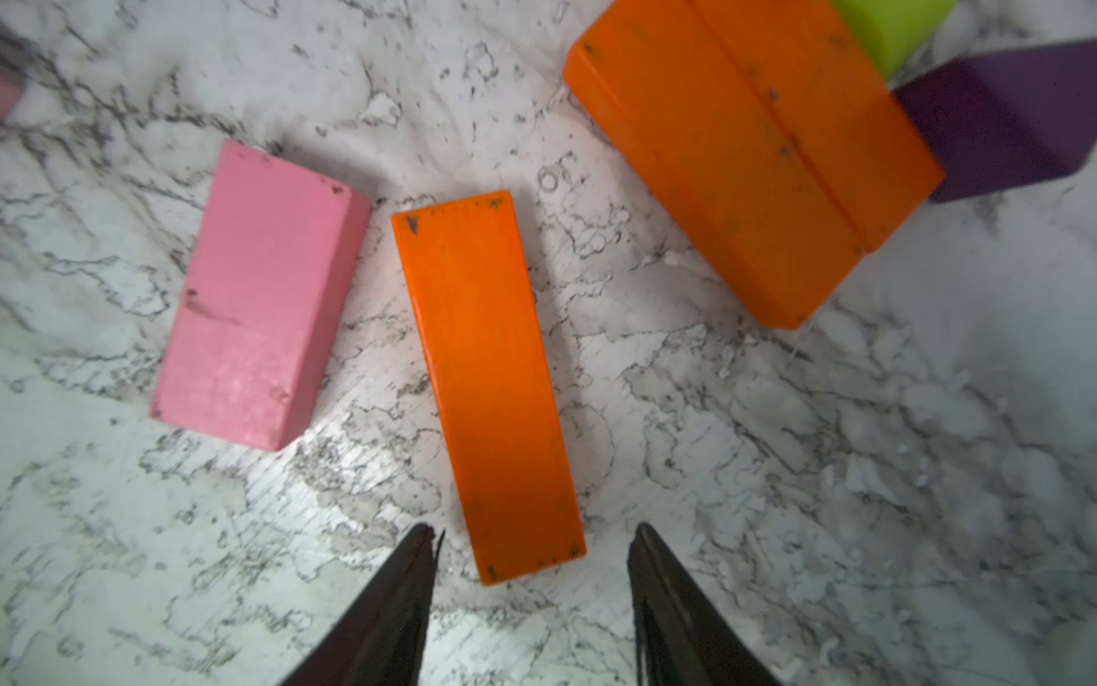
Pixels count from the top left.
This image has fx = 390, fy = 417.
What's the biggest dimension of the loose orange bar at pixel <486, 379>?
9.0 centimetres.
How broad is the loose orange bar at pixel <486, 379>?
It's about 2.9 centimetres across.
How far into the scene is the loose orange bar at pixel <486, 379>, counting from the camera?
It's roughly 9.5 centimetres from the lens.
Taking depth into account, what's the distance between the loose orange bar at pixel <486, 379> and the half-built carrot at pixel <753, 159>?
Approximately 8.5 centimetres.
